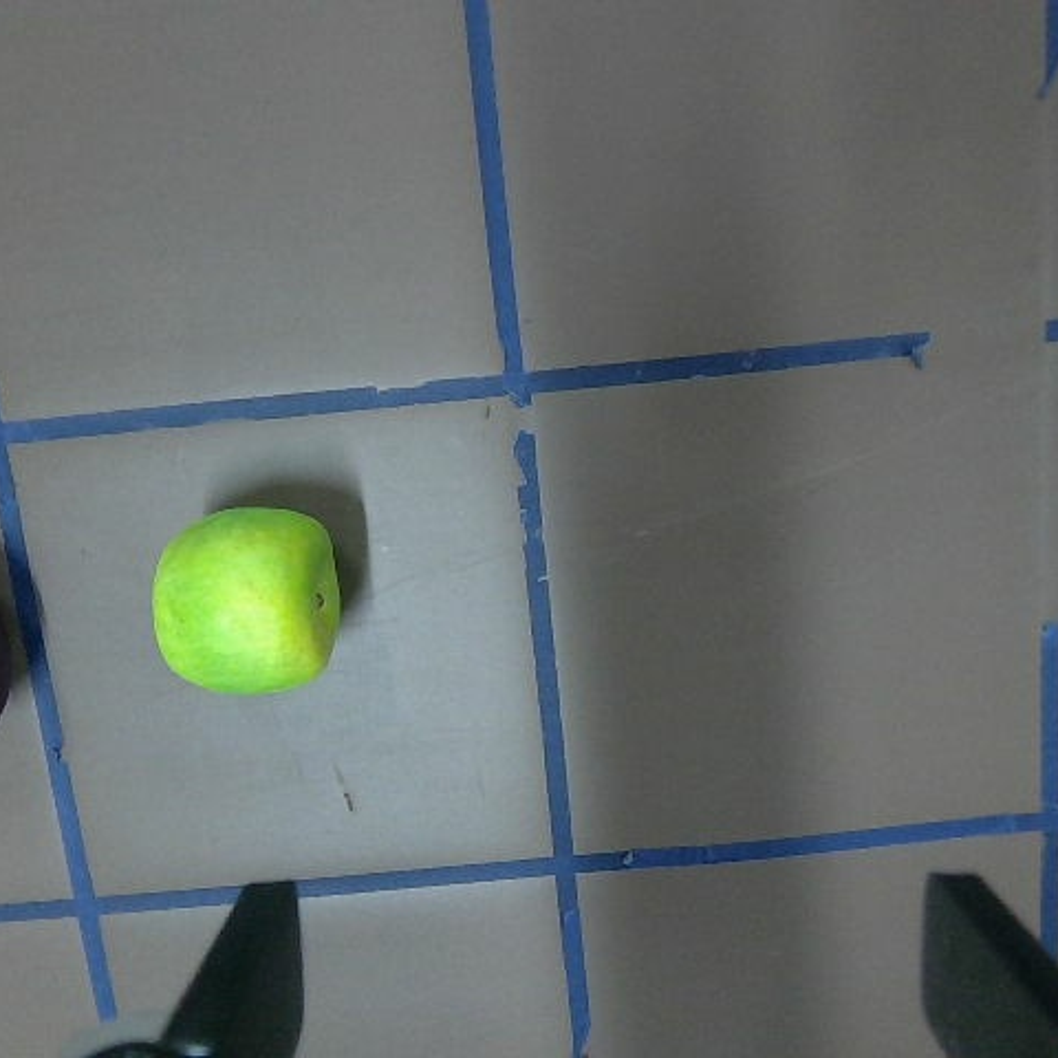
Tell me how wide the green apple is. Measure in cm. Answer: 7.4 cm
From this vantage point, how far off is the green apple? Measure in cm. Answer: 40.5 cm
